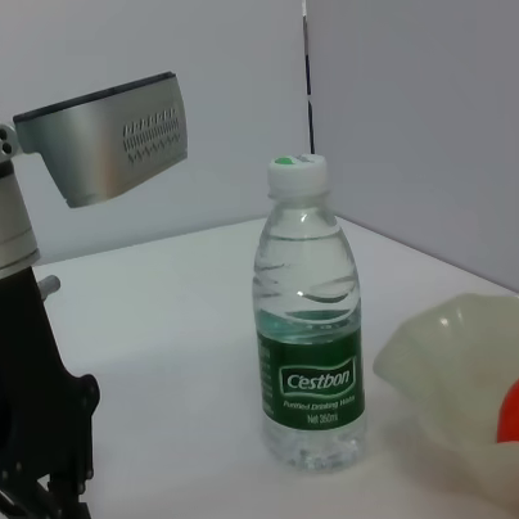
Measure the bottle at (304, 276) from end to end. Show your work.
Actual size ≈ 18.1 cm
Edges: (297, 156), (317, 470)
Size in pixels = √((317 − 297)² + (470 − 156)²) = 315 px
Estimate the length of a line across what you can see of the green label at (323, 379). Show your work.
Actual size ≈ 5.5 cm
Edges: (262, 384), (361, 377)
Size in pixels = √((361 − 262)² + (384 − 377)²) = 99 px
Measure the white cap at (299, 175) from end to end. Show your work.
Actual size ≈ 3.1 cm
Edges: (268, 179), (327, 173)
Size in pixels = √((327 − 268)² + (179 − 173)²) = 59 px
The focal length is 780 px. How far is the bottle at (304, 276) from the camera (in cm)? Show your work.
Depth = focal length × actual size / size in pixels = 780 × 18.1 / 315 = 44.8 cm
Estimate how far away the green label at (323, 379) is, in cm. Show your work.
Depth = focal length × actual size / size in pixels = 780 × 5.5 / 99 = 43.3 cm
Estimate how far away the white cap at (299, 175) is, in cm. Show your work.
Depth = focal length × actual size / size in pixels = 780 × 3.1 / 59 = 41.0 cm
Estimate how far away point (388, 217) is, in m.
0.819
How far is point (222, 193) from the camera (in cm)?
92.8
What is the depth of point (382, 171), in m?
0.812
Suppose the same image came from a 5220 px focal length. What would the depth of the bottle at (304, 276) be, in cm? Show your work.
Depth = focal length × actual size / size in pixels = 5220 × 18.1 / 315 = 299.9 cm
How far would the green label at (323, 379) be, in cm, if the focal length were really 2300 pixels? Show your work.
Depth = focal length × actual size / size in pixels = 2300 × 5.5 / 99 = 127.8 cm
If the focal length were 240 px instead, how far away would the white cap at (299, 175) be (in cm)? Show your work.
Depth = focal length × actual size / size in pixels = 240 × 3.1 / 59 = 12.6 cm
